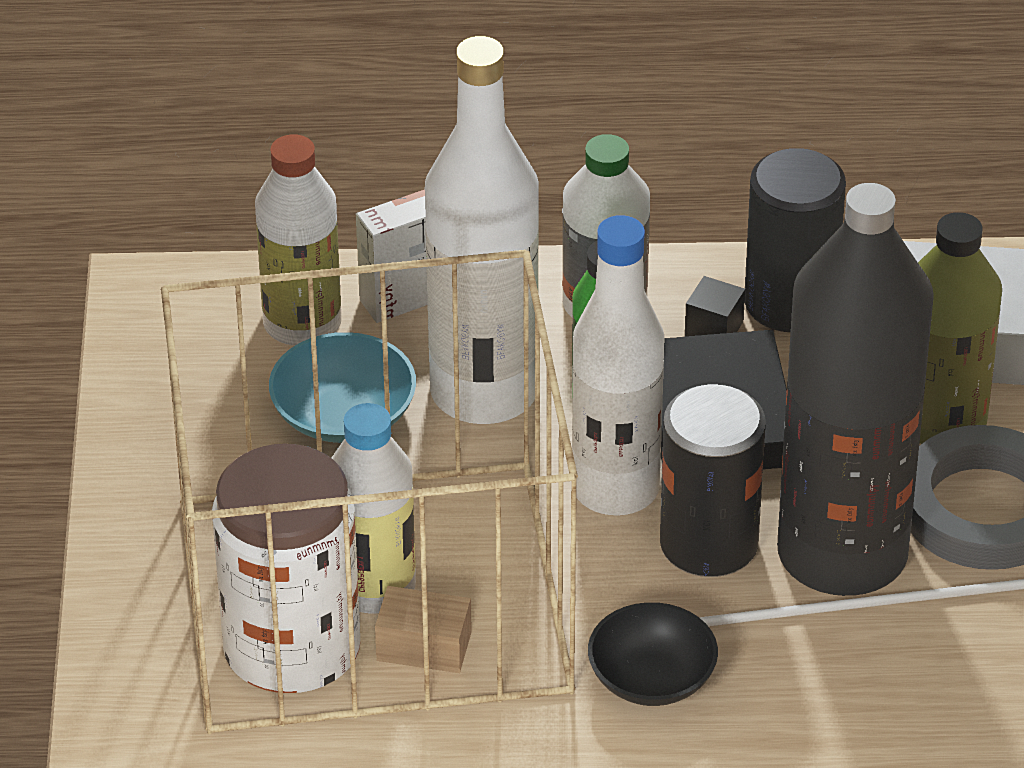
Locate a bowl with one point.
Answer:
(652, 653)

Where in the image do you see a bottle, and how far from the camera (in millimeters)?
[618, 379], 2535 millimeters

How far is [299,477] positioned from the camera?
244.2cm

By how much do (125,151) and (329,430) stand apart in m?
1.44

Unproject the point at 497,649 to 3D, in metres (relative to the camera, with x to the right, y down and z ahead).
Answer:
(-0.009, 0.169, 2.470)

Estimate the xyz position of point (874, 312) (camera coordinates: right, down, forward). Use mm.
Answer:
(224, -44, 2404)

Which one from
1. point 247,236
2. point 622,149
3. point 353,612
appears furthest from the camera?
point 247,236

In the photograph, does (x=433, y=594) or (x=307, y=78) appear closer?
(x=433, y=594)

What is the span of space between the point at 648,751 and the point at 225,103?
5.816 ft

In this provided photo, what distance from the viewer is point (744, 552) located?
8.442 feet

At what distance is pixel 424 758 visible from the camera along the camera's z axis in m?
2.47

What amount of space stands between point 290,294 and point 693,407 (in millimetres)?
339

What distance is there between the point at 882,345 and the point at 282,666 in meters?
0.43

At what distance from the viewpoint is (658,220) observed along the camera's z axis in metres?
3.98

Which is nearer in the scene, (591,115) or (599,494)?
(599,494)

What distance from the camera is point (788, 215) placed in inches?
105.16

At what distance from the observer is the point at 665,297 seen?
2.78m

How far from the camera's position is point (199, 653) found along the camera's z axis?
2509 millimetres

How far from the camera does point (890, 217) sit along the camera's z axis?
7.821ft
